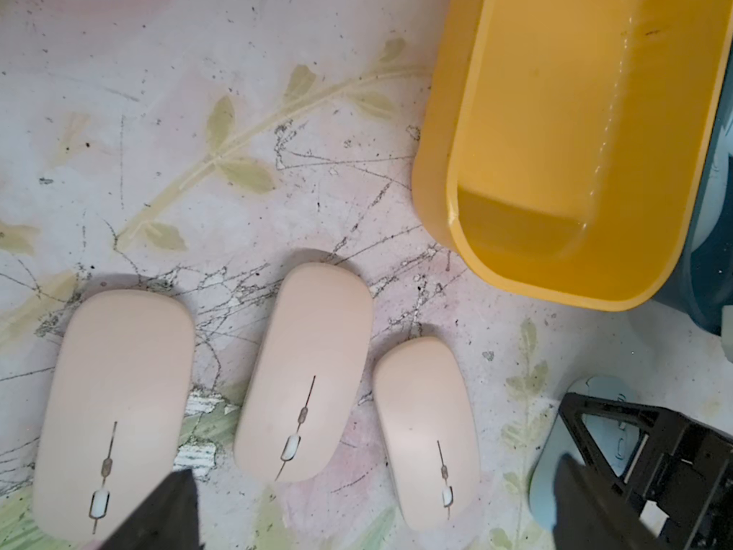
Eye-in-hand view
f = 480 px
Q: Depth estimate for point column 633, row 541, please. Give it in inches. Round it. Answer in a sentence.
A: Looking through the camera, point column 633, row 541 is about 3 in away.
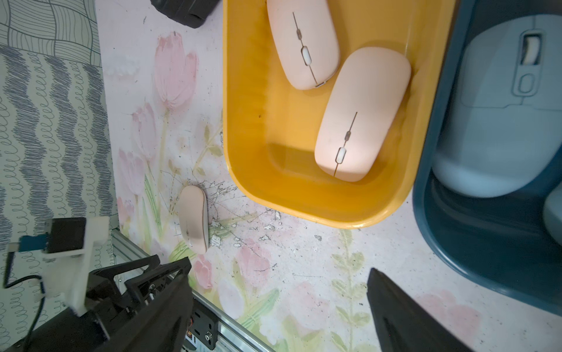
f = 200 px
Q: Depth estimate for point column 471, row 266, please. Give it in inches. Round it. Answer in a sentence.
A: Looking through the camera, point column 471, row 266 is about 5 in away.
